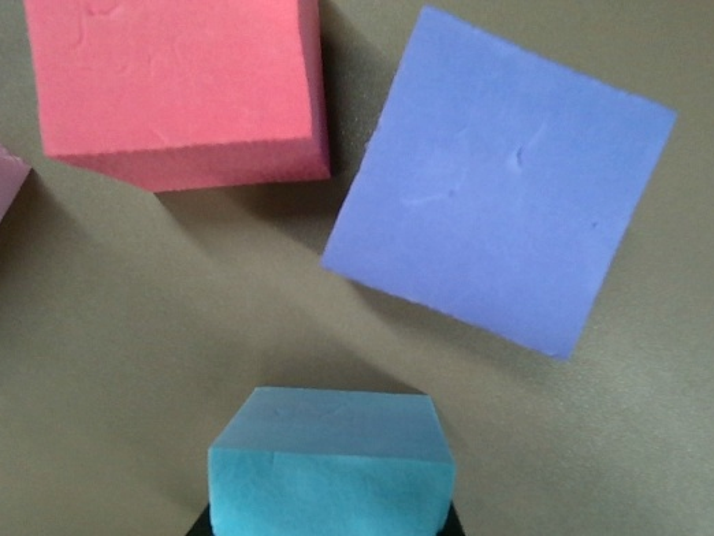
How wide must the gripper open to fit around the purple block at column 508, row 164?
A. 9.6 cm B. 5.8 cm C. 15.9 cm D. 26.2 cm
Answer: B.
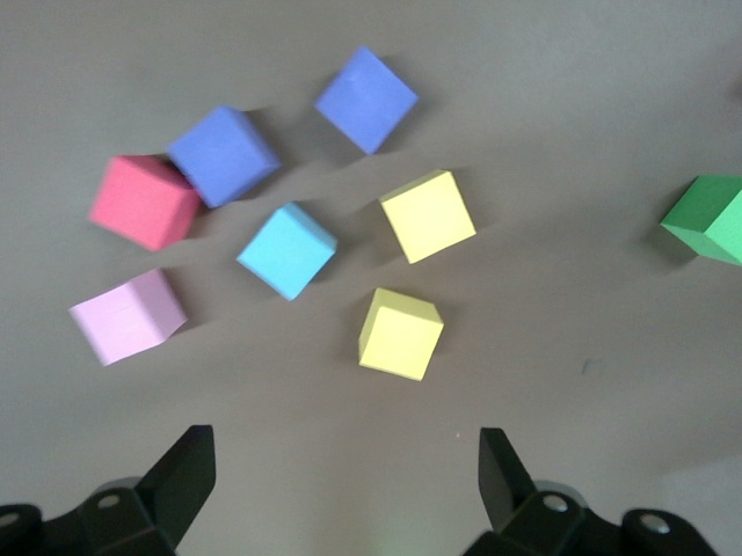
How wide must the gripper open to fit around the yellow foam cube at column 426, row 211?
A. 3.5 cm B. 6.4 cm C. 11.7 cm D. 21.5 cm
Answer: B.
